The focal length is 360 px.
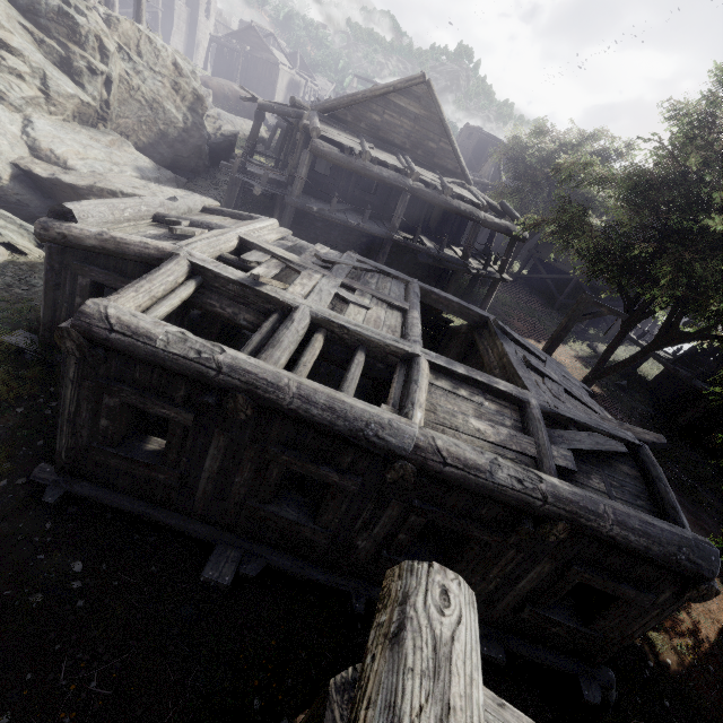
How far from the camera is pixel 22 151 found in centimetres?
1089

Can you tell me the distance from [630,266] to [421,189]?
8988 mm

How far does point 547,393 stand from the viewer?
6.97m

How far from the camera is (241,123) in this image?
36.3m

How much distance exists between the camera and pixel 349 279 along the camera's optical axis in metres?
8.45

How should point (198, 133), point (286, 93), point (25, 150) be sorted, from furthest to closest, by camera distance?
point (286, 93)
point (198, 133)
point (25, 150)

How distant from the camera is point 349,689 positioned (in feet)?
5.93

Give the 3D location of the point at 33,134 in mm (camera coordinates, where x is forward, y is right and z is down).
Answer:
(11219, -10185, -7029)

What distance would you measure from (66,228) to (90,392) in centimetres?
335

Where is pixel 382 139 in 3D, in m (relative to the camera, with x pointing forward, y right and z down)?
(16.84, 0.97, -10.34)

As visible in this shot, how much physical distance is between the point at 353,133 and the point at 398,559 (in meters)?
17.0

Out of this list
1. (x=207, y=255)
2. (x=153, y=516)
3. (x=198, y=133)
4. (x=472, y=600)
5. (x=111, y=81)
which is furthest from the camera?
(x=198, y=133)

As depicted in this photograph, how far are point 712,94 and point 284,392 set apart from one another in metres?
17.7

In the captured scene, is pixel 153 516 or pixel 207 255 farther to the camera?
pixel 207 255

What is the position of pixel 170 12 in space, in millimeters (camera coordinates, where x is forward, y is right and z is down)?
(57594, -30507, -55524)

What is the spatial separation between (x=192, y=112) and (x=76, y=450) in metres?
20.0

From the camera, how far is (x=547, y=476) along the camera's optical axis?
4844 millimetres

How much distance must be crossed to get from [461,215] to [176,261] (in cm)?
1466

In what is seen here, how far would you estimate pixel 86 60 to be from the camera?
13359mm

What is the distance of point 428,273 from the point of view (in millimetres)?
20672

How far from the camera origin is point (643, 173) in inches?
484

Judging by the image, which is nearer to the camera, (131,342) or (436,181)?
(131,342)

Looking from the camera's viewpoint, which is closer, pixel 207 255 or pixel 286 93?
pixel 207 255
